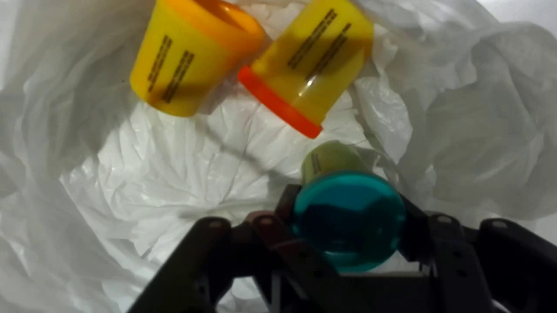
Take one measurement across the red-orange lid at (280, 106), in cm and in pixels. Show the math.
Physical size ≈ 4.7 cm
Edges: (239, 72), (316, 135)
Apparent size = √((316 − 239)² + (135 − 72)²) = 99 px
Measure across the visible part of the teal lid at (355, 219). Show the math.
Physical size ≈ 4.9 cm
Edges: (311, 181), (393, 252)
Apparent size = √((393 − 311)² + (252 − 181)²) = 108 px
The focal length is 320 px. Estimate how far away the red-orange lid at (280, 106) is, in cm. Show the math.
Distance = focal length × physical size ÷ apparent size = 320 × 4.7 ÷ 99 = 15.2 cm
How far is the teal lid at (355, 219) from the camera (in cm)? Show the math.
Distance = focal length × physical size ÷ apparent size = 320 × 4.9 ÷ 108 = 14.5 cm
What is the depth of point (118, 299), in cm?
21.7
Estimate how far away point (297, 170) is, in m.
0.20
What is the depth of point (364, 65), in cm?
15.8
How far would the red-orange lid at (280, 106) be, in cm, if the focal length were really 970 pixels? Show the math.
Distance = focal length × physical size ÷ apparent size = 970 × 4.7 ÷ 99 = 46.1 cm
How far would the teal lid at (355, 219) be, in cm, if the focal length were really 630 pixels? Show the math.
Distance = focal length × physical size ÷ apparent size = 630 × 4.9 ÷ 108 = 28.6 cm
